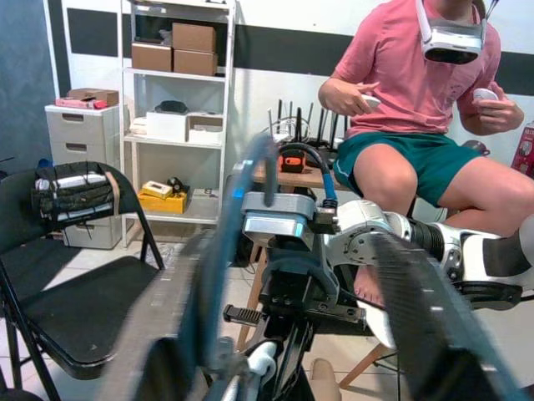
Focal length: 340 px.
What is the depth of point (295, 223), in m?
0.210
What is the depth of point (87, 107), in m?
1.698
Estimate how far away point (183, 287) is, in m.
0.073
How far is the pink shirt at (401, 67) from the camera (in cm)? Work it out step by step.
Real size ≈ 48.2 cm
Endpoints: (335, 70), (498, 63)
Size in pixels = √((498 − 335)² + (70 − 63)²) = 163 px
Depth = focal length × real size / size in pixels = 340 × 48.2 / 163 = 100.5 cm
